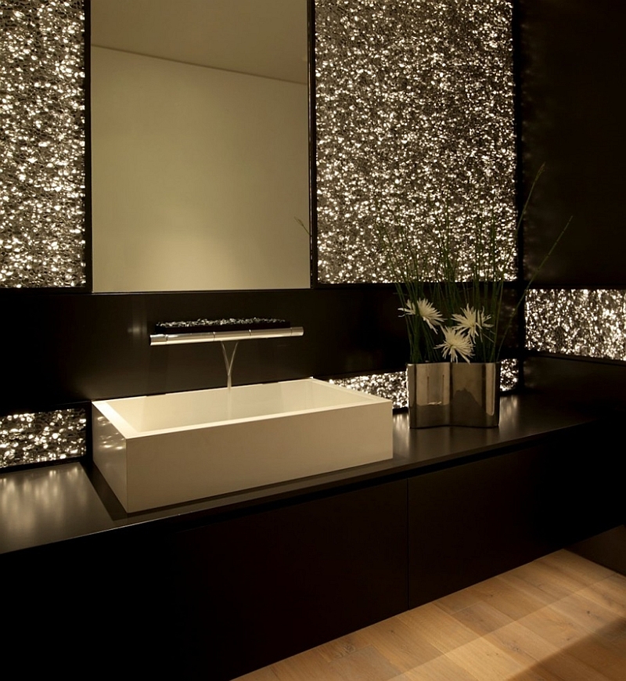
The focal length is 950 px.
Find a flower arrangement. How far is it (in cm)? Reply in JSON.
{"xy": [453, 299], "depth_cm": 217.5}
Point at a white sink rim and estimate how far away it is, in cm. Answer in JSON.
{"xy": [238, 444], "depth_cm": 166.0}
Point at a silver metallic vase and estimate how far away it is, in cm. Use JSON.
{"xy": [454, 394], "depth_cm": 204.4}
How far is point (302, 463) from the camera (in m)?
1.718
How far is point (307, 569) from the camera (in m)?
1.676
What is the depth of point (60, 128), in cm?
180.9
